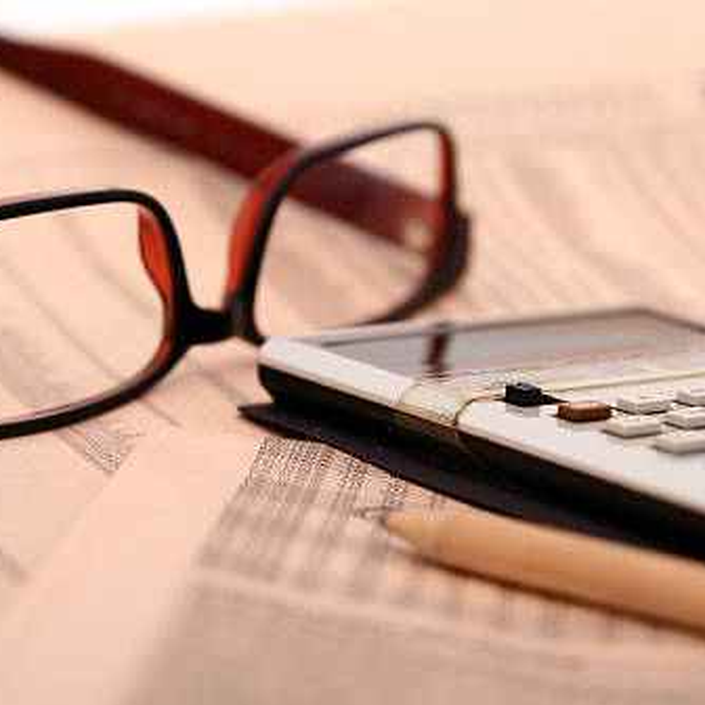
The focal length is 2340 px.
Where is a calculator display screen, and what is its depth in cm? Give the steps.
Pixel: (515, 340)
Opposite edges: (322, 345), (703, 328)
Apparent size = √((703 − 322)² + (345 − 328)²) = 381 px
Real size ≈ 5.8 cm
Depth = focal length × real size ÷ apparent size = 2340 × 5.8 ÷ 381 = 35.6 cm
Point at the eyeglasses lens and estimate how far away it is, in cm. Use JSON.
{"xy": [34, 313], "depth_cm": 39.6}
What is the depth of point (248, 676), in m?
0.257
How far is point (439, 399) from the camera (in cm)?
31.6
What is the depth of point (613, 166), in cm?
49.7
